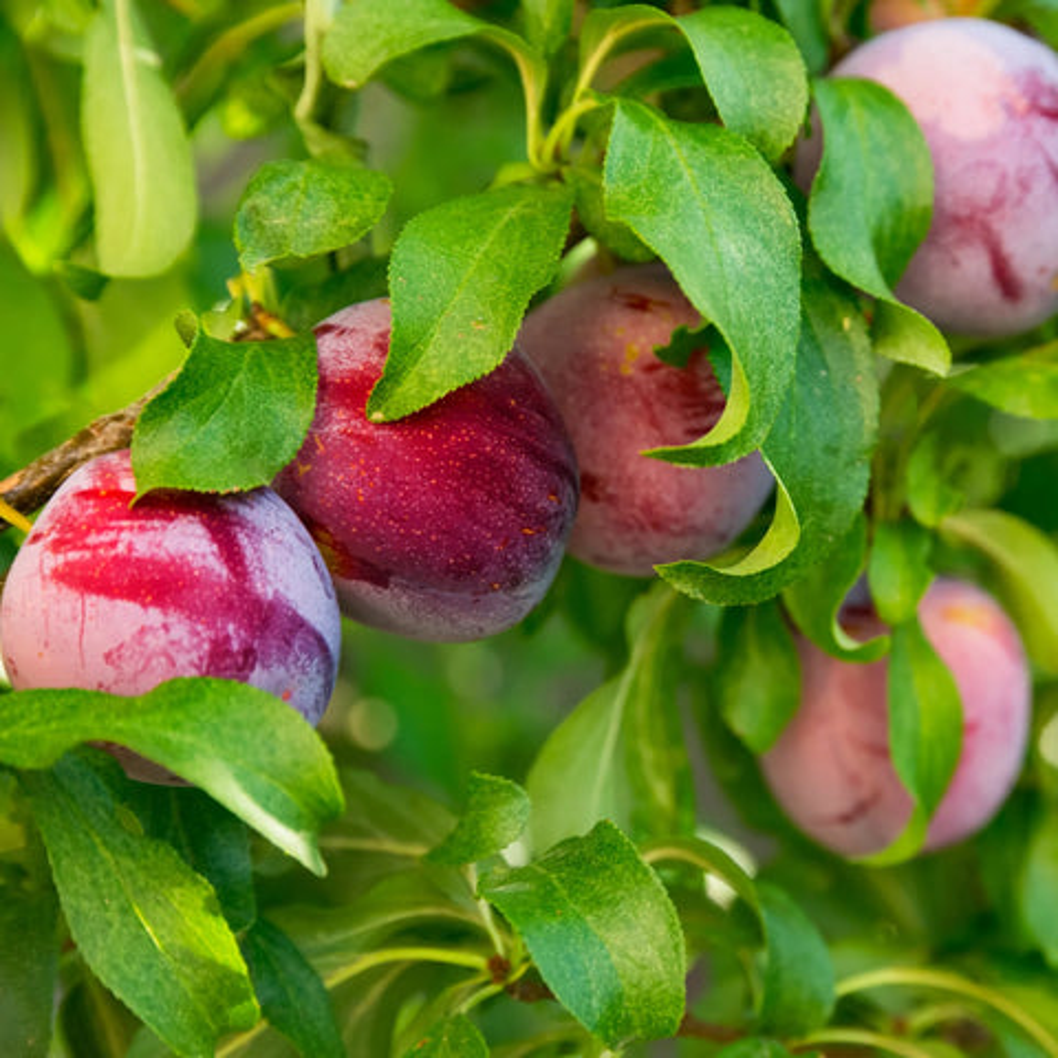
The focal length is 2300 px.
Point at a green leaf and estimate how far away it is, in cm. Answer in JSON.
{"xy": [715, 254], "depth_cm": 31.8}
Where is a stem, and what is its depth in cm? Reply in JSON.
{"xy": [406, 959], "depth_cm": 41.0}
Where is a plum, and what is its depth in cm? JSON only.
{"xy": [433, 492], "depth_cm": 34.8}
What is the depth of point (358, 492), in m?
0.346
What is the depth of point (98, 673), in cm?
32.0
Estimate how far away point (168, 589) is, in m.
0.321
